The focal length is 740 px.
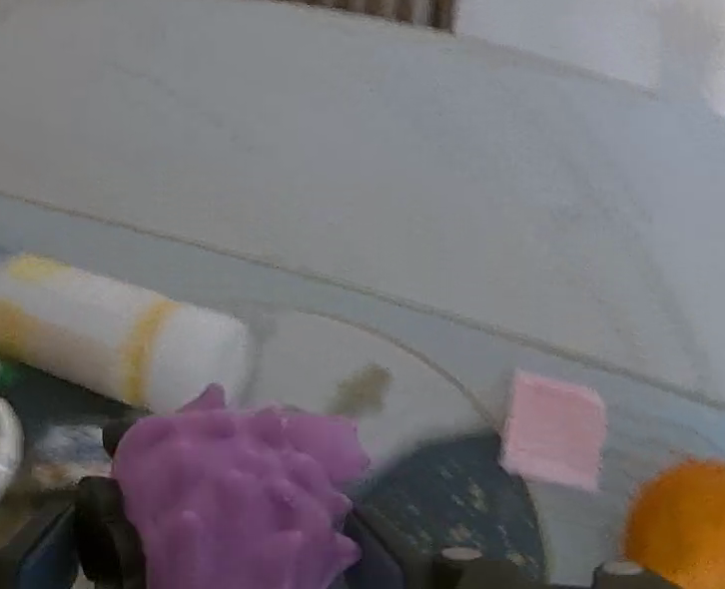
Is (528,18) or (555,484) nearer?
(555,484)

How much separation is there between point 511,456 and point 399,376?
5.9 cm

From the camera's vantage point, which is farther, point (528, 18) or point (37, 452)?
point (528, 18)

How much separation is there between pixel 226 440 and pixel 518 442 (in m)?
0.187

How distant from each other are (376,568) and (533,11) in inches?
46.24

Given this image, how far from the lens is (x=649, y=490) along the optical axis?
243 mm

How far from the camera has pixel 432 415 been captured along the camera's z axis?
29.8cm

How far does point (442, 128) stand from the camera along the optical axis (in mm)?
454

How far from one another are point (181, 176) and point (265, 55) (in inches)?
6.17

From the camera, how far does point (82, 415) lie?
280mm

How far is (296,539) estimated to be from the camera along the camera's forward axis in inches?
4.45

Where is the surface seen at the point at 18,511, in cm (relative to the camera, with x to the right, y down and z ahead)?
(-12.1, 7.8, 23.6)

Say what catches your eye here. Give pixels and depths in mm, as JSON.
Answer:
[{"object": "orange", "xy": [698, 527], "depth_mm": 216}, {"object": "purple spiky toy", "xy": [242, 512], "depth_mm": 112}, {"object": "pink notepad", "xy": [552, 427], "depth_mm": 295}]

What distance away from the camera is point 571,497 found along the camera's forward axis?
0.274 m

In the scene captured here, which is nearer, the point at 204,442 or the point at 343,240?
the point at 204,442

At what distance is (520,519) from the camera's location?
0.870 ft

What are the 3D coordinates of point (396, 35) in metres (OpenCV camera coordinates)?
(0.032, -0.199, 0.550)

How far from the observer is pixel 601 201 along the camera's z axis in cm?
41.3
